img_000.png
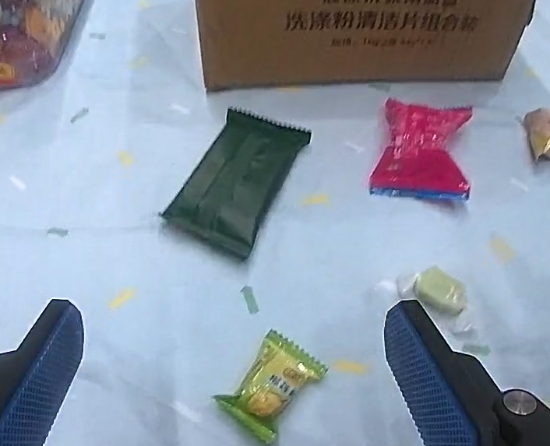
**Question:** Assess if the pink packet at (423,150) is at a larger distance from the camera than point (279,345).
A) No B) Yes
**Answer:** B

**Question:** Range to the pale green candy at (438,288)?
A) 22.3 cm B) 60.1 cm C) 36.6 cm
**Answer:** A

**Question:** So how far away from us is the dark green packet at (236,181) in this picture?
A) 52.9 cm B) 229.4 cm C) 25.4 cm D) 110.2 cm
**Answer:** C

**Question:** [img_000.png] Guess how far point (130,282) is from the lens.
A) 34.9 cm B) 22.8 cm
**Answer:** B

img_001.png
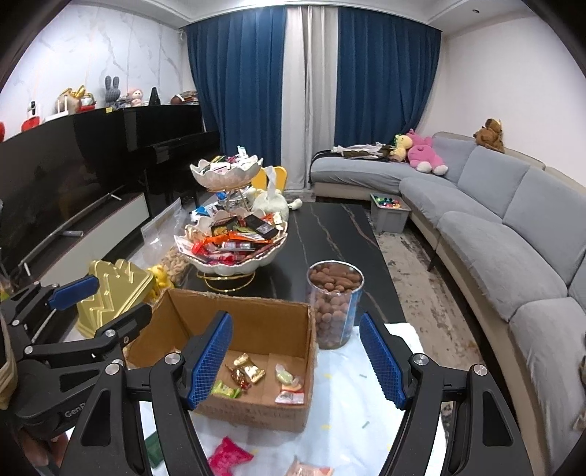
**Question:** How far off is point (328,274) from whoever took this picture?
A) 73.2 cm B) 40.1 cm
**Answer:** B

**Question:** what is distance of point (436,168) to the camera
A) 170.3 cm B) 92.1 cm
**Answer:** A

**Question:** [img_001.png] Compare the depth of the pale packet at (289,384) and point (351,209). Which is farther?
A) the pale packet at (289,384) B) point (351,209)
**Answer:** B

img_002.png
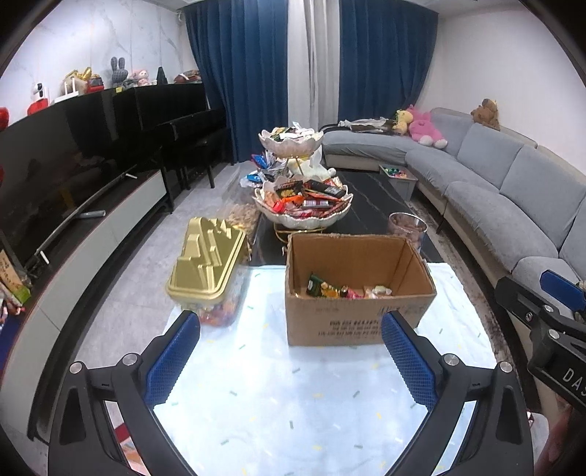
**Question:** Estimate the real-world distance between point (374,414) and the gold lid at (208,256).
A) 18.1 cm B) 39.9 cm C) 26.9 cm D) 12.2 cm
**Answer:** B

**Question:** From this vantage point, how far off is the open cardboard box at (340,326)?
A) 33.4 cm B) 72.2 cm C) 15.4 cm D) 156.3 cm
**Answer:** A

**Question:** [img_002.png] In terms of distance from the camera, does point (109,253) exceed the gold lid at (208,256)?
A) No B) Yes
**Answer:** B

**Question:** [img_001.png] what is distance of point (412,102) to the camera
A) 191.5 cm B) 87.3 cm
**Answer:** A

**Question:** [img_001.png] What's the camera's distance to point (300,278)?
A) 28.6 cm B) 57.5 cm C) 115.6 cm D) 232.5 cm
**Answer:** B

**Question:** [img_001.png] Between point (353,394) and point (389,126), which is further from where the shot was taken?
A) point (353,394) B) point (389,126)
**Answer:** B

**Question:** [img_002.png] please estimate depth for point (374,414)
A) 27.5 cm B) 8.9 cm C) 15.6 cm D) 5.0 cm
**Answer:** A

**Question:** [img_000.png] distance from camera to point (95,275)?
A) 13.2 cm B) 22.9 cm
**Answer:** B

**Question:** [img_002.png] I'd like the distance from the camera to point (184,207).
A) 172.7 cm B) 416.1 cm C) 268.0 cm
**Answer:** A

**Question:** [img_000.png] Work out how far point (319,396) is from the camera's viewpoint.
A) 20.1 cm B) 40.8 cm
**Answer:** A

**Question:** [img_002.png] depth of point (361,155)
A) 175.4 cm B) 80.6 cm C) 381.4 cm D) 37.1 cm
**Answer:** A

